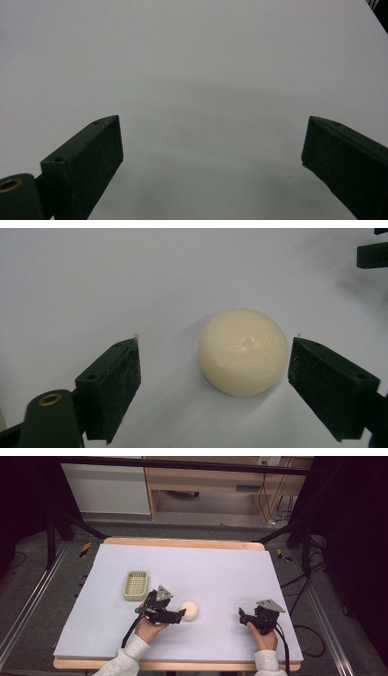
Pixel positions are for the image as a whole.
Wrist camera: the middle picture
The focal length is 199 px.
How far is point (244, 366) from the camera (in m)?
0.134
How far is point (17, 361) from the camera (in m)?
0.161
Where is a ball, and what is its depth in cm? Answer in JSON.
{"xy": [242, 351], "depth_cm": 13.9}
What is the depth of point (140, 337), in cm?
18.0
